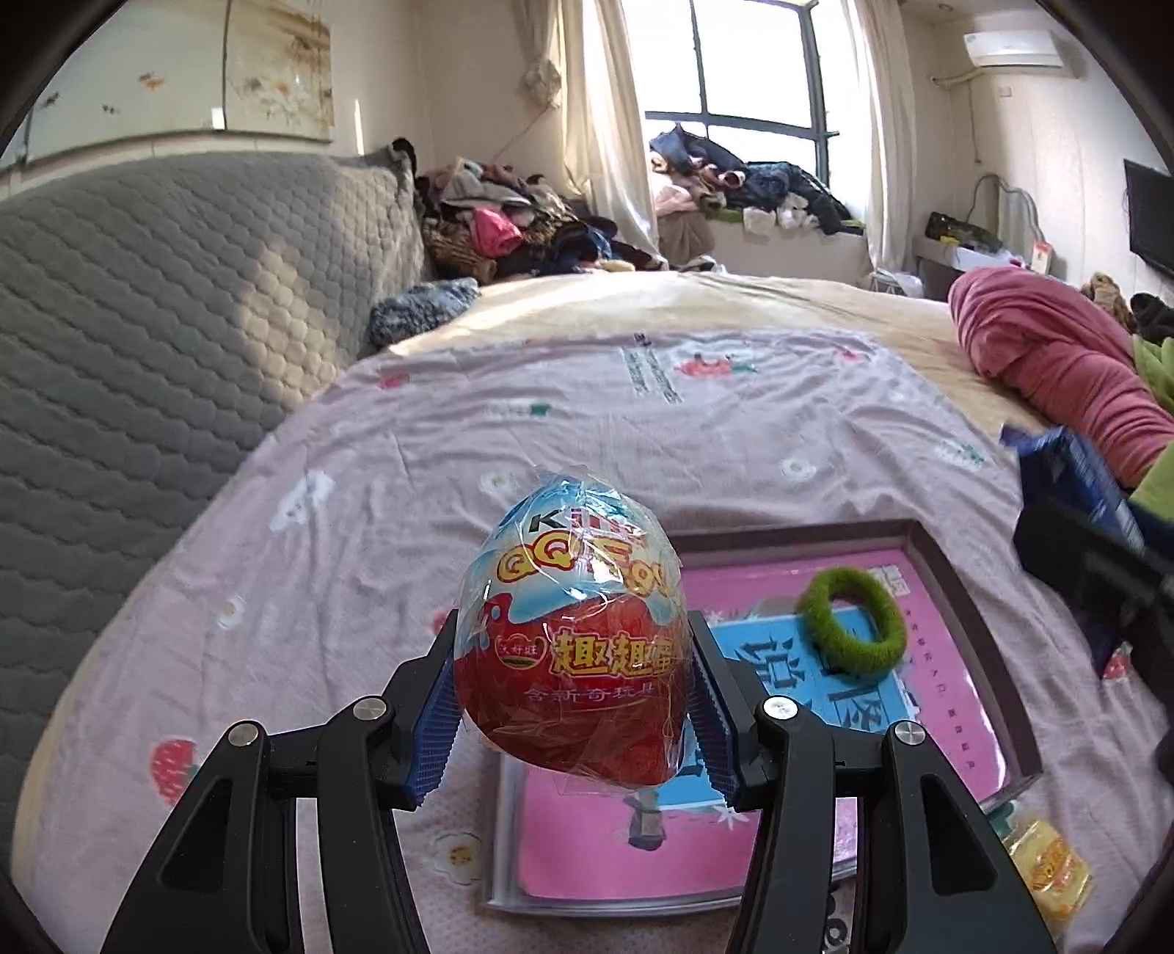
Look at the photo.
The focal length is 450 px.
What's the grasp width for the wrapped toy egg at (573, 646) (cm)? 5.1 cm
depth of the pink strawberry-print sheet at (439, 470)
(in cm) 42.8 cm
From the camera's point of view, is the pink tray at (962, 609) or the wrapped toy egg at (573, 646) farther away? the pink tray
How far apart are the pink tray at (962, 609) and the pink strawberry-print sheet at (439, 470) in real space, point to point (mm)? 462 mm
